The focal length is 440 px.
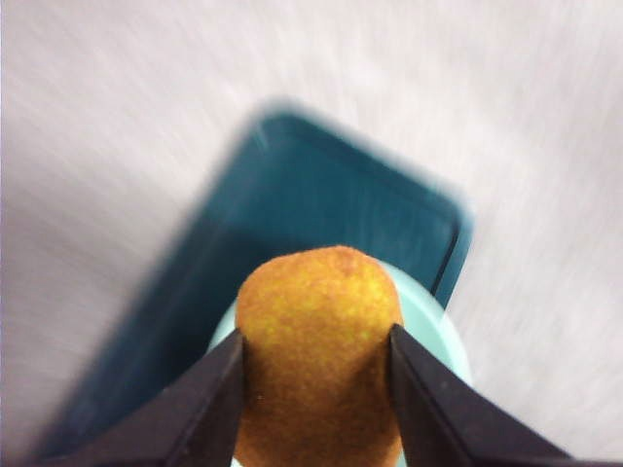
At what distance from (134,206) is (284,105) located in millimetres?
118

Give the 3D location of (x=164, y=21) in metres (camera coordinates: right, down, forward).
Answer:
(-0.106, -0.146, 0.305)

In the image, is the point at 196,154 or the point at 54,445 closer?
the point at 54,445

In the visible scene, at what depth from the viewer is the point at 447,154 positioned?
312mm

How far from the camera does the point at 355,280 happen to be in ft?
0.394

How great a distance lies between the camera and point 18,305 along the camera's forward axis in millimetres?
239

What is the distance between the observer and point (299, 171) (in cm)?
28.8

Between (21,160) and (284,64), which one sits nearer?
(21,160)

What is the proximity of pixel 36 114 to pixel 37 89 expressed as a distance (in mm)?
18

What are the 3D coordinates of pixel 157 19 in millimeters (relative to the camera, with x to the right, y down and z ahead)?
(-111, -147, 305)

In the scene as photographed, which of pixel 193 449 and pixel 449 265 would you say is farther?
pixel 449 265

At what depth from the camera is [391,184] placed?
29.6 centimetres

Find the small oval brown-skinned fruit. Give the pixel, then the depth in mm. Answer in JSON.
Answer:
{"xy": [320, 355], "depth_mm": 110}

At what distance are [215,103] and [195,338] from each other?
0.501 ft

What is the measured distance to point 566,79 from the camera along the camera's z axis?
13.84 inches

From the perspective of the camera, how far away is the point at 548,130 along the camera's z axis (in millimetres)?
333

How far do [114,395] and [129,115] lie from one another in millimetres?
168

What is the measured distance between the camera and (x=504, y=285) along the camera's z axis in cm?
28.9
